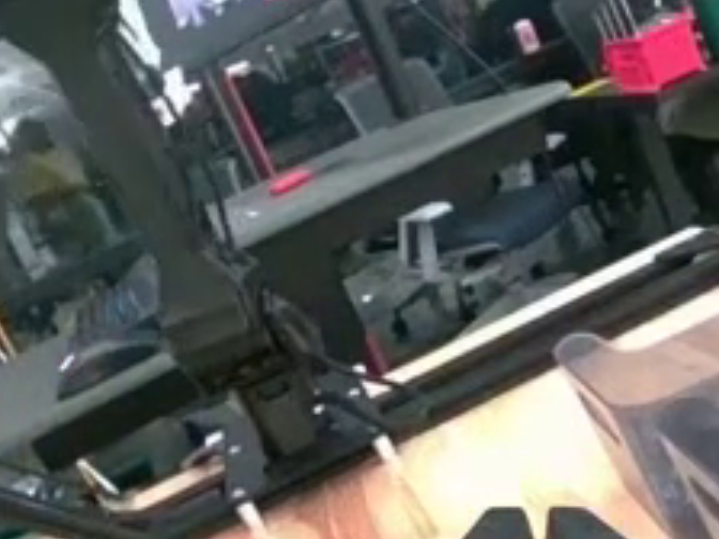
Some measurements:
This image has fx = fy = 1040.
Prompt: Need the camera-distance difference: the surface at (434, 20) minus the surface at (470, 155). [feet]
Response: Roughly 7.5 feet.

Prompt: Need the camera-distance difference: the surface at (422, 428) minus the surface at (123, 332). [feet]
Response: Roughly -1.8 feet.

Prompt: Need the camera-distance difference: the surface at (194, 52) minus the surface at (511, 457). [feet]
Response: Roughly 2.9 feet.

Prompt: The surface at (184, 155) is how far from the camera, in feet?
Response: Roughly 2.4 feet.

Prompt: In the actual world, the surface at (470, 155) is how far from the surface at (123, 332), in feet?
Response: Roughly 1.6 feet.

